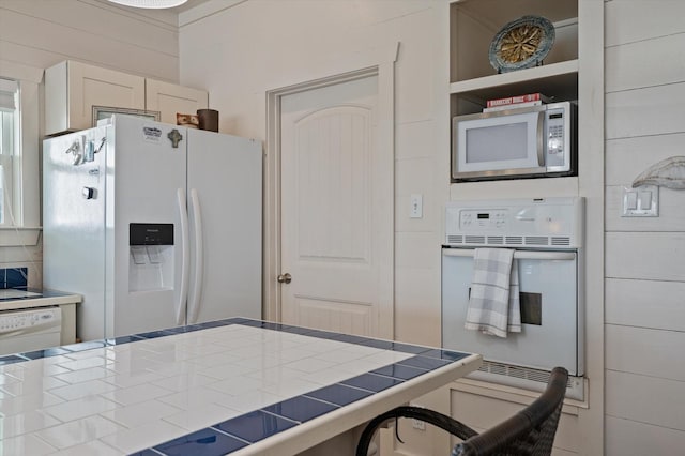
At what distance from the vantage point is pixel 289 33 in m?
3.15

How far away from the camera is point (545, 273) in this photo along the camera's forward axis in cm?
212

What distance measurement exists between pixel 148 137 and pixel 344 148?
103cm

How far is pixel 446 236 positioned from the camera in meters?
2.41

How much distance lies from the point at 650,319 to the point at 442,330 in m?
0.84

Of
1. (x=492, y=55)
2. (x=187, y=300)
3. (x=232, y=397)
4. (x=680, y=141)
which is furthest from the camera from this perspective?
(x=187, y=300)

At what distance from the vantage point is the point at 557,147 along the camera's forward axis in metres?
2.11

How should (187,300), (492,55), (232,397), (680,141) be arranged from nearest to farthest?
(232,397) → (680,141) → (492,55) → (187,300)

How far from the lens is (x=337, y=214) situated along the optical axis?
301 cm

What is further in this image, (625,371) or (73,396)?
(625,371)

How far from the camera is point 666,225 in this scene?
6.31ft

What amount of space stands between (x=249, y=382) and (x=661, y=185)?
1631mm

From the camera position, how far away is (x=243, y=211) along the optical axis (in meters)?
3.17

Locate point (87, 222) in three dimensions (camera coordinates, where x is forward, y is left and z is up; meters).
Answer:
(2.73, 1.30, 0.03)

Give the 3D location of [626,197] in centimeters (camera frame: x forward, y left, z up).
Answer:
(201, -106, 11)

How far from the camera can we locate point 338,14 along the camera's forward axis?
292 centimetres

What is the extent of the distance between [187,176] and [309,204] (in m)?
0.71

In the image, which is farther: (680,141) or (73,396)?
(680,141)

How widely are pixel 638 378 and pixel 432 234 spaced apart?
1011 millimetres

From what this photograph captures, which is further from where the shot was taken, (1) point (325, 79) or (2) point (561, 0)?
(1) point (325, 79)

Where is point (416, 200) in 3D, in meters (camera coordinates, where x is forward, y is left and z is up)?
(2.59, -0.36, 0.13)

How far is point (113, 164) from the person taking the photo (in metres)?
2.57

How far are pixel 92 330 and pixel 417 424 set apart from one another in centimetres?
167
